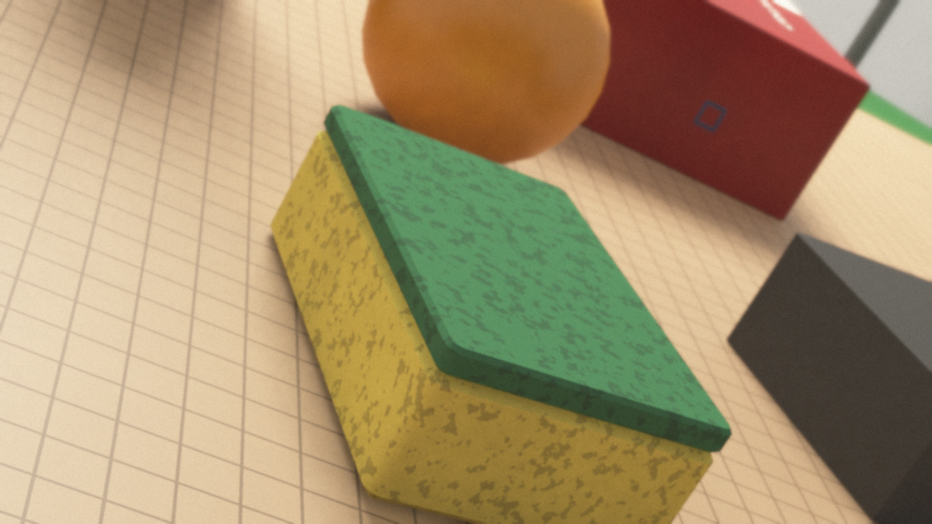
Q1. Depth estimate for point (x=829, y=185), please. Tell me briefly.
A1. It's 28.2 inches away.

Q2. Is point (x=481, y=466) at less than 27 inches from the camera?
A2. yes

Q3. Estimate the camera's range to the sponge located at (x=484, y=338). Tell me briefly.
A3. That's 10.9 inches.

